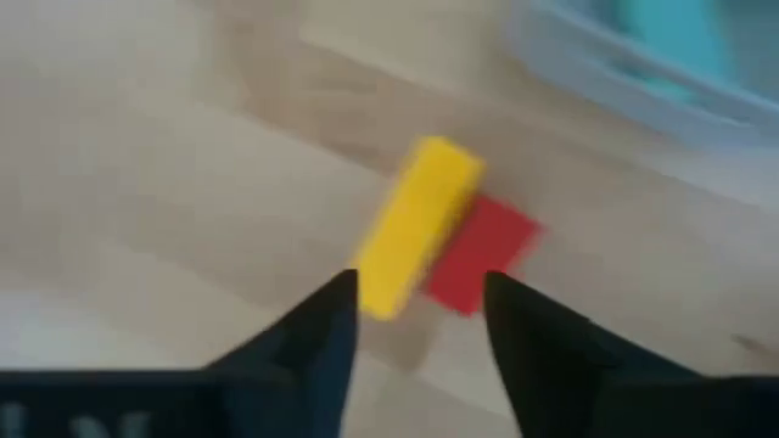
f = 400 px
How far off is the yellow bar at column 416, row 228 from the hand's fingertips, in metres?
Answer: 0.040 m.
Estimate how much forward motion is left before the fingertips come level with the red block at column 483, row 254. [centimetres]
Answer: 4.5 cm.
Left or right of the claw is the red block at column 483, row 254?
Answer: Right.
